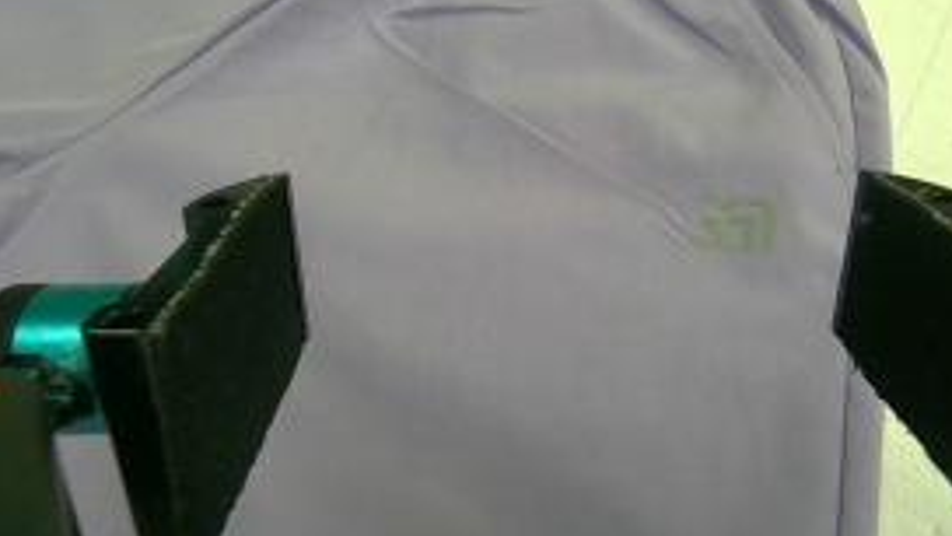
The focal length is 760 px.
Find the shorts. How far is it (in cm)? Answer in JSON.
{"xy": [470, 106], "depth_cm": 22.8}
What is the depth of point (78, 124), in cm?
22.3
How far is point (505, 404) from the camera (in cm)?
16.6
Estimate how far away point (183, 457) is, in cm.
7.6
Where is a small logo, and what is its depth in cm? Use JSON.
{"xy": [740, 222], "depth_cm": 19.8}
